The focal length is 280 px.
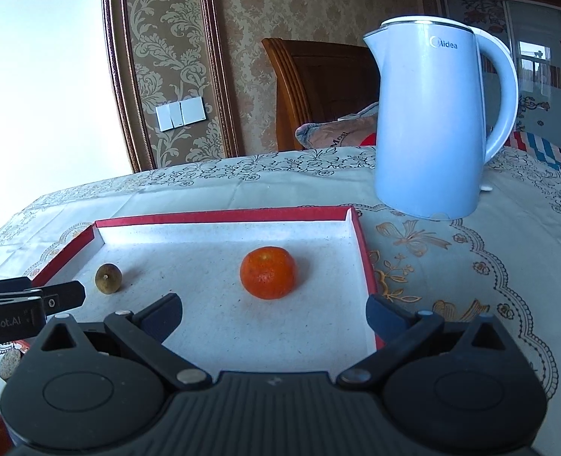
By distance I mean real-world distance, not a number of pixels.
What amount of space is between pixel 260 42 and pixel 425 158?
1.068 m

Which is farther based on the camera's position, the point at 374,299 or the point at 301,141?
the point at 301,141

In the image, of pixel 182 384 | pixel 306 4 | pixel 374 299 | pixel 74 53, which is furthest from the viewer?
pixel 306 4

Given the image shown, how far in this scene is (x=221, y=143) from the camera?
3.363ft

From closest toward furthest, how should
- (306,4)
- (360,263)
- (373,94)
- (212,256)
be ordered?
(360,263) → (212,256) → (306,4) → (373,94)

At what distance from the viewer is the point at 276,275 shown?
20.1 cm

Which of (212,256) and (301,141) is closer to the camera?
(212,256)

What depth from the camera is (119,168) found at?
32.80 inches

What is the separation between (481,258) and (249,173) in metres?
0.383

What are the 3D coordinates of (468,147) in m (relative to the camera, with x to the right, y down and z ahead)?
(0.212, -0.091, 0.256)

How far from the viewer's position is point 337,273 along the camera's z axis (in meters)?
0.233

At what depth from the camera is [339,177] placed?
1.383 ft

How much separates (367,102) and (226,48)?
0.839 m

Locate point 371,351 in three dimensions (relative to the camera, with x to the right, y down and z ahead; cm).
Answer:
(5.8, 7.8, 16.0)

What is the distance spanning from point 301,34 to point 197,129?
744 mm

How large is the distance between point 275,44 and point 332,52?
358 millimetres

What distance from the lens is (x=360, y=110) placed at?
53.52 inches

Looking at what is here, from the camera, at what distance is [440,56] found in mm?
215

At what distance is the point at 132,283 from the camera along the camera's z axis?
0.249m

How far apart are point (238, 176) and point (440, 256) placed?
0.347m

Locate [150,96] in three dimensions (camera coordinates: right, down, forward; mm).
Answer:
(-430, -439, 791)

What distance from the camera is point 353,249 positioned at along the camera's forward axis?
251 mm

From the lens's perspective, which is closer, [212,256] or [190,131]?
[212,256]
